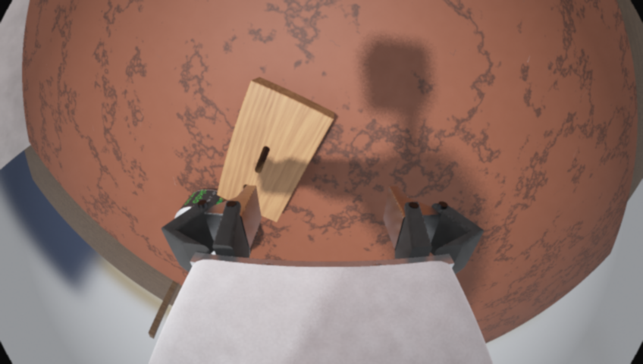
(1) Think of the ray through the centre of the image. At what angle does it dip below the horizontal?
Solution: About 56°.
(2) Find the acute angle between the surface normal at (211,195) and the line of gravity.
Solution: About 90°.
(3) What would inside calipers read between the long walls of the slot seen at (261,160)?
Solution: About 0.005 m.
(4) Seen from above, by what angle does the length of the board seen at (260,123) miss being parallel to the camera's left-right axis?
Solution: About 63°.
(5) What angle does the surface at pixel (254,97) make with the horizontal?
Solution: About 0°.
